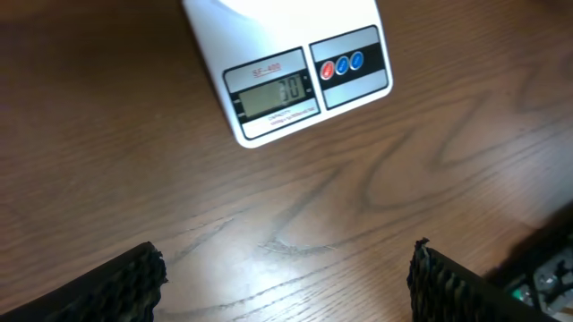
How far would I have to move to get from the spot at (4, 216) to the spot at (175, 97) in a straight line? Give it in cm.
13.7 centimetres

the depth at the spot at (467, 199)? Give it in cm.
32.3 centimetres

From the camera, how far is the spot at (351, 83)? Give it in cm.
24.9 centimetres

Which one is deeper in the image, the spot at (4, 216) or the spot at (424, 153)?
the spot at (424, 153)

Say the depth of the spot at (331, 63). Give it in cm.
23.9 centimetres

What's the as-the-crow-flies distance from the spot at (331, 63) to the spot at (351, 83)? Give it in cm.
2.5 centimetres

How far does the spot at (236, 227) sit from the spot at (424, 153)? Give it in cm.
20.3 centimetres

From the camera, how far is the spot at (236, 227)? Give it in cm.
24.3 centimetres

